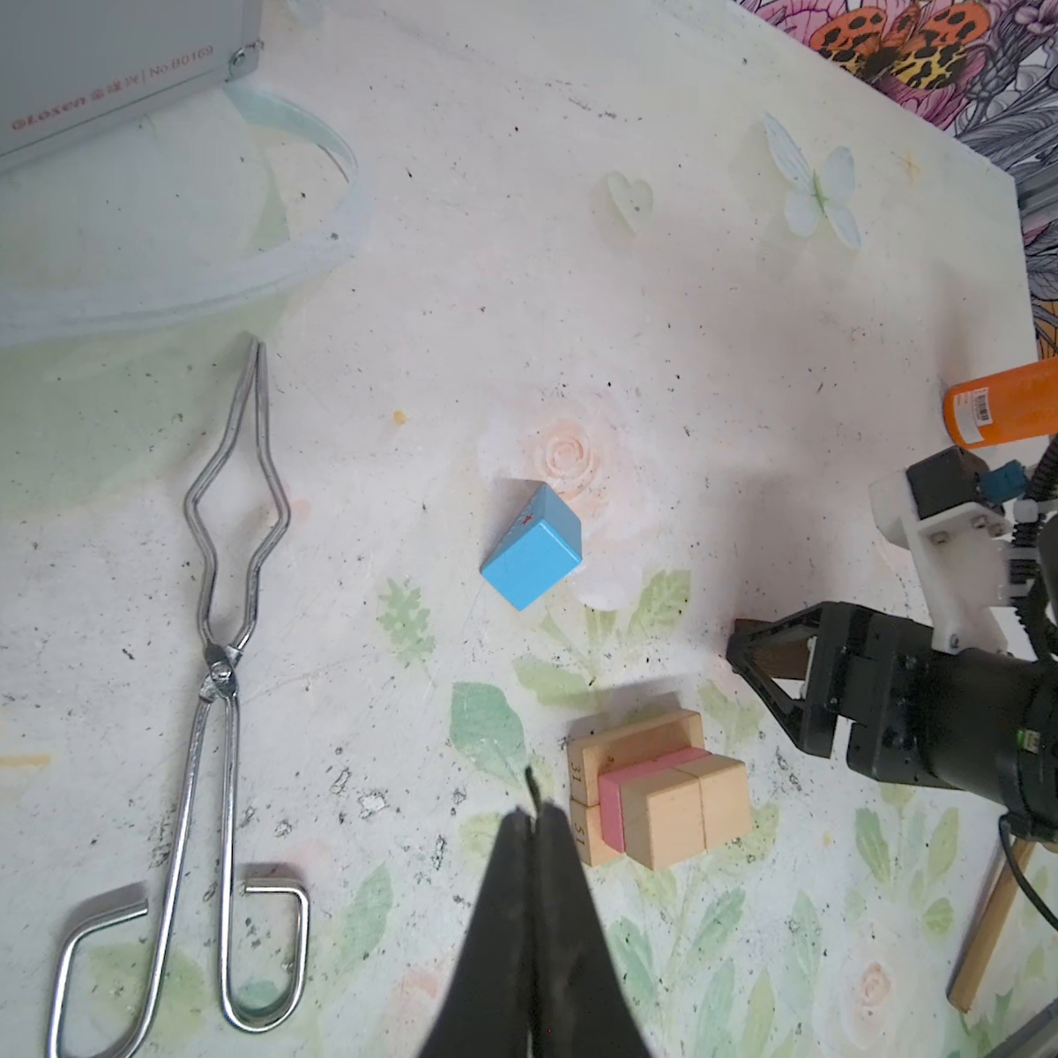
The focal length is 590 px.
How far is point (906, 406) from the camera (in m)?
0.467
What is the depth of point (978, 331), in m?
0.541
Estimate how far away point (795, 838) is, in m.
0.353
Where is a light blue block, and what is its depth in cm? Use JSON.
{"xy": [536, 556], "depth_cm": 26.8}
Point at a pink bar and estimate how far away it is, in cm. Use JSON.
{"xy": [689, 755], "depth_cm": 29.4}
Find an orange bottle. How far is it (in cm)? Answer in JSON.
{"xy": [1012, 406], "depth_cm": 45.1}
